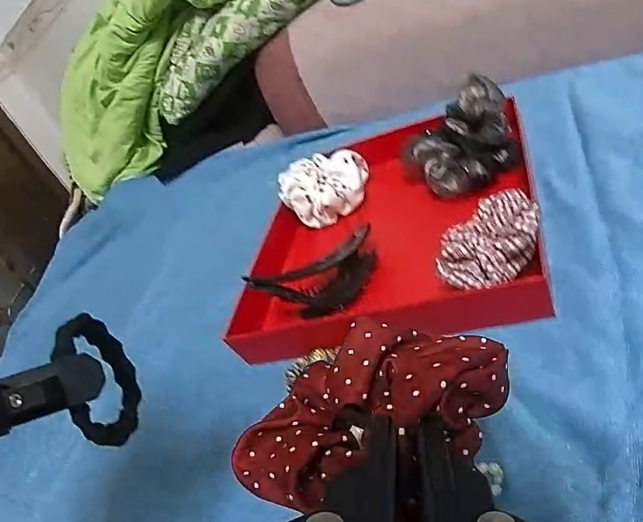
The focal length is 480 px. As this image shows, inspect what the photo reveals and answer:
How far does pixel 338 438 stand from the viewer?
129mm

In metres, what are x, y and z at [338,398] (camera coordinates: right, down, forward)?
(0.004, 0.040, 0.135)

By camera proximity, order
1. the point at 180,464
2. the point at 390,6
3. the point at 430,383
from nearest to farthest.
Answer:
the point at 430,383 → the point at 180,464 → the point at 390,6

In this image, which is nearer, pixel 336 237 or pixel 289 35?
pixel 336 237

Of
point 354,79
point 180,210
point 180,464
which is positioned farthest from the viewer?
point 180,210

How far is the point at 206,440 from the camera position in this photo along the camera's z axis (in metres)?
0.330

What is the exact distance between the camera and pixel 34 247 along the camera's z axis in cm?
117.3

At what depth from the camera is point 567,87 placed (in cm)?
43.5

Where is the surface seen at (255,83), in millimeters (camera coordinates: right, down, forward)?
(-112, -281, 719)

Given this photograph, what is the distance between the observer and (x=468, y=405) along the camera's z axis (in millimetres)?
125

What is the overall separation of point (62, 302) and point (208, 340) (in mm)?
412

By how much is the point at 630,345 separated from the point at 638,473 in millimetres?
75

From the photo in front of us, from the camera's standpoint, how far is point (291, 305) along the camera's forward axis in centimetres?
39.1

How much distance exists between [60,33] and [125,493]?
3.757 ft

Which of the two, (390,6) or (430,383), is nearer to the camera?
(430,383)

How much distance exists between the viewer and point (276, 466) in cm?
13.2

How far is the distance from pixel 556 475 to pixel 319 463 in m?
0.133

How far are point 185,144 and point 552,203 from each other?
65.9 centimetres

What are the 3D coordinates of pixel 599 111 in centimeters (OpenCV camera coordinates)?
(24.8, -14.5, 37.0)

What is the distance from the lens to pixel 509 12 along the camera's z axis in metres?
0.483

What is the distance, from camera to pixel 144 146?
2.689 ft

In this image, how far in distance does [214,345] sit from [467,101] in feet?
0.989

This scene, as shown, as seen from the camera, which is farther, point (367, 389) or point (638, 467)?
point (638, 467)
